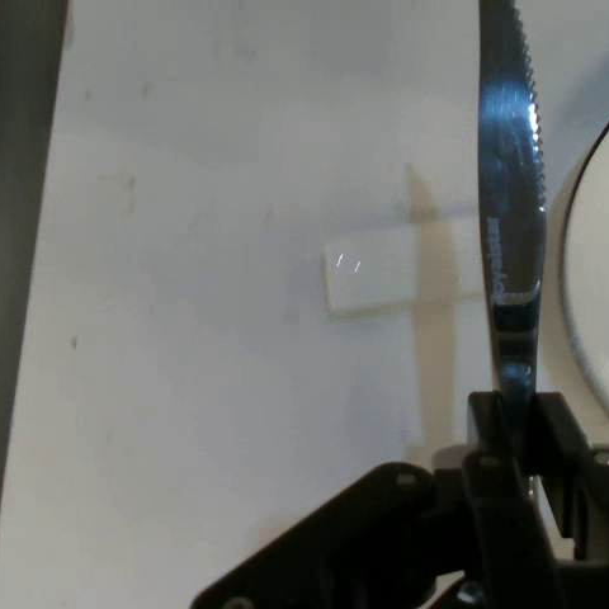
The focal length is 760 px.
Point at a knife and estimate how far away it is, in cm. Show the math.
Location: (511, 168)
Edge pixels: (481, 227), (544, 224)
Size in the image = √((544 − 481)² + (227 − 224)²) = 63 px
Real size ≈ 1.3 cm
Depth = focal length × real size ÷ size in the image = 760 × 1.3 ÷ 63 = 15.7 cm
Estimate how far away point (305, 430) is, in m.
0.333
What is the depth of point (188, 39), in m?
0.368
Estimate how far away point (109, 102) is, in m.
0.371
